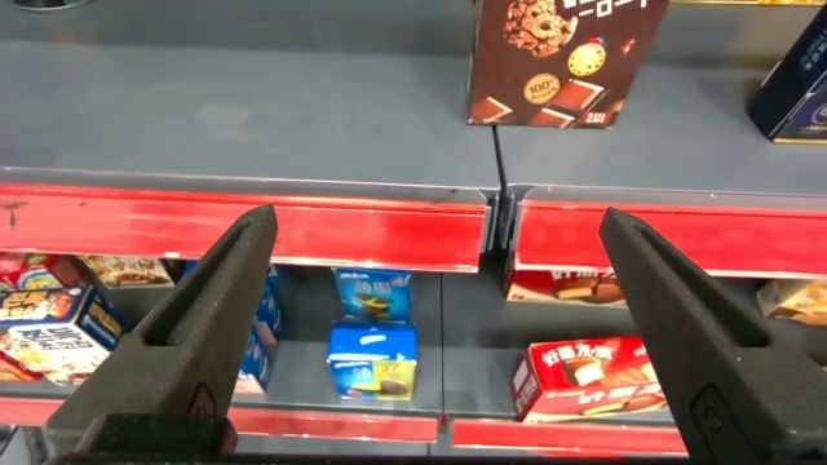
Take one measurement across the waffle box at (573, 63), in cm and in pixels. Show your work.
Physical size ~ 9.1 cm
Edge pixels: (473, 63), (641, 63)
Size in the image = 641 - 473 = 168 px
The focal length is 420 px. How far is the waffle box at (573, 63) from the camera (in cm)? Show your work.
Depth = focal length * physical size / size in the image = 420 * 9.1 / 168 = 22.8 cm
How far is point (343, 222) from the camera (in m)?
0.24
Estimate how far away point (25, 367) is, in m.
0.53
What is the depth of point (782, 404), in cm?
6.6
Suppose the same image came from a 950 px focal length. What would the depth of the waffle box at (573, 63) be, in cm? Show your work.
Depth = focal length * physical size / size in the image = 950 * 9.1 / 168 = 51.5 cm
